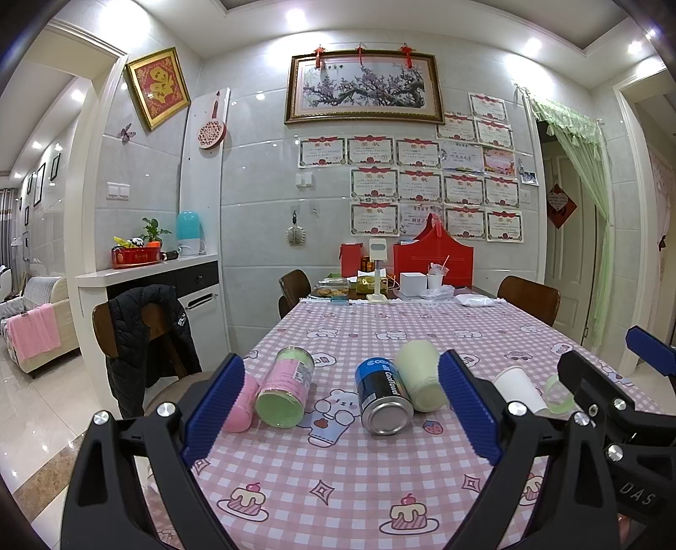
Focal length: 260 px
The z-distance from the camera to the spot at (257, 138) is 140.5 cm.
From the viewpoint of this photo, the spot at (143, 281) is 90.2 cm away.
Relative to the camera, the spot at (345, 398) sits at a depth of 38.0 cm.
The spot at (136, 347) lies at roughly 68.3 cm from the camera.
Looking through the camera, the spot at (287, 182) is about 143.9 cm away.
The spot at (308, 260) has a depth from the camera of 150.7 cm.
